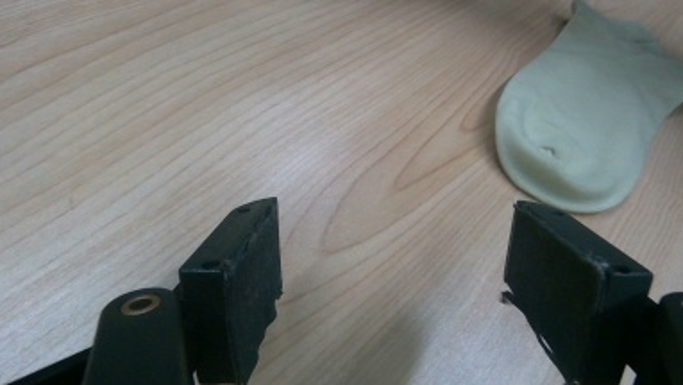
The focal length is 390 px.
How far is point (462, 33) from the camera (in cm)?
21.0
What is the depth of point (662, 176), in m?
0.189
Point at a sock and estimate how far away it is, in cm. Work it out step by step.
Location: (587, 102)
Endpoints: (527, 66), (647, 157)
Size in the image = √((647 − 527)² + (157 − 66)²) = 151 px
Physical size ≈ 7.5 cm
Depth = focal length × physical size ÷ size in the image = 390 × 7.5 ÷ 151 = 19.4 cm
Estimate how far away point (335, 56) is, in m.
0.175
